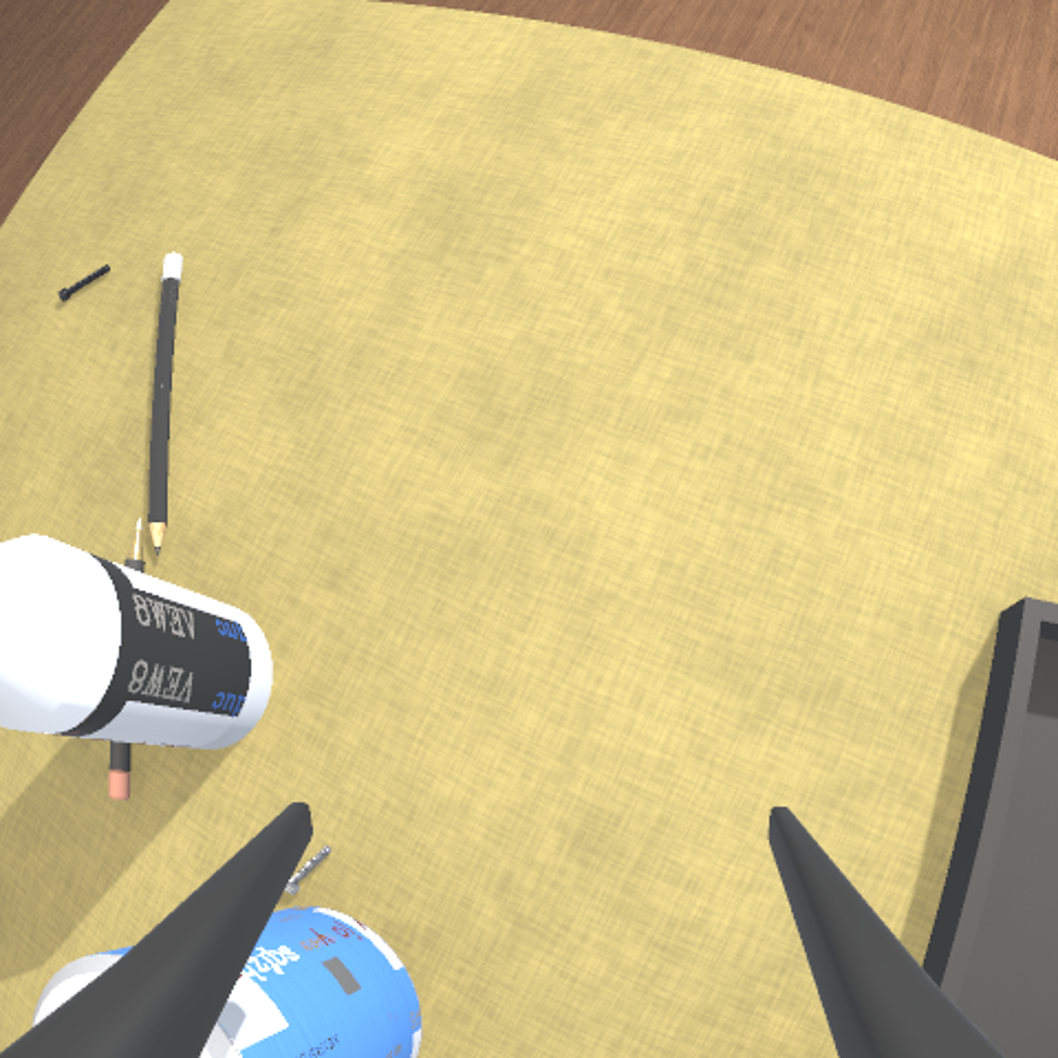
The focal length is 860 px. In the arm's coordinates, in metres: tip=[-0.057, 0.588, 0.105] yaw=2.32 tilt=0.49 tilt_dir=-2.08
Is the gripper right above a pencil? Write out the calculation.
Pencil: pixel (162, 400)
Where the gripper would land: (635, 796)
Error right in the image ~ -0.192 m
Error up in the image ~ 0.149 m
Image right, in the arm's axes = (cos(yaw), sin(yaw)) = (cos(2.32), sin(2.32)) = (-0.681, 0.732)
Image up, in the arm's axes = (-sin(yaw), cos(yaw)) = (-0.732, -0.681)
Move = error right * image right + error up * image up = -0.192 * (-0.681, 0.732) + 0.149 * (-0.732, -0.681) = (0.022, -0.242) m
New position = tip + move = (-0.057, 0.588) + (0.022, -0.242) = (-0.035, 0.346) m
Distance to move = sqrt(0.022**2 + (-0.242)**2) = 0.243 m
Lined up (within 0.02 m)? 0.243 >= 0.02, so no
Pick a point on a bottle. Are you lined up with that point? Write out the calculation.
Bottle: pixel (73, 642)
Where the gripper would land: (635, 796)
Error right in the image ~ -0.130 m
Error up in the image ~ 0.035 m
Image right, in the arm's axes = (cos(yaw), sin(yaw)) = (cos(2.32), sin(2.32)) = (-0.681, 0.732)
Image up, in the arm's axes = (-sin(yaw), cos(yaw)) = (-0.732, -0.681)
Move = error right * image right + error up * image up = -0.130 * (-0.681, 0.732) + 0.035 * (-0.732, -0.681) = (0.063, -0.119) m
New position = tip + move = (-0.057, 0.588) + (0.063, -0.119) = (0.006, 0.469) m
Distance to move = sqrt(0.063**2 + (-0.119)**2) = 0.135 m
Lined up (within 0.02 m)? 0.135 >= 0.02, so no
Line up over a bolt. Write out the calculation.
Bolt: pixel (305, 871)
Where the gripper would land: (635, 796)
Error right in the image ~ -0.111 m
Error up in the image ~ -0.029 m
Image right, in the arm's axes = (cos(yaw), sin(yaw)) = (cos(2.32), sin(2.32)) = (-0.681, 0.732)
Image up, in the arm's axes = (-sin(yaw), cos(yaw)) = (-0.732, -0.681)
Move = error right * image right + error up * image up = -0.111 * (-0.681, 0.732) + (-0.029) * (-0.732, -0.681) = (0.097, -0.062) m
New position = tip + move = (-0.057, 0.588) + (0.097, -0.062) = (0.040, 0.526) m
Distance to move = sqrt(0.097**2 + (-0.062)**2) = 0.115 m
Lined up before the move (within 0.02 m)? 0.115 >= 0.02, so no
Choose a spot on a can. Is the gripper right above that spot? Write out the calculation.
Can: pixel (296, 992)
Where the gripper would land: (635, 796)
Error right in the image ~ -0.079 m
Error up in the image ~ -0.053 m
Image right, in the arm's axes = (cos(yaw), sin(yaw)) = (cos(2.32), sin(2.32)) = (-0.681, 0.732)
Image up, in the arm's axes = (-sin(yaw), cos(yaw)) = (-0.732, -0.681)
Move = error right * image right + error up * image up = -0.079 * (-0.681, 0.732) + (-0.053) * (-0.732, -0.681) = (0.093, -0.022) m
New position = tip + move = (-0.057, 0.588) + (0.093, -0.022) = (0.036, 0.566) m
Distance to move = sqrt(0.093**2 + (-0.022)**2) = 0.096 m
Lined up (within 0.02 m)? 0.096 >= 0.02, so no
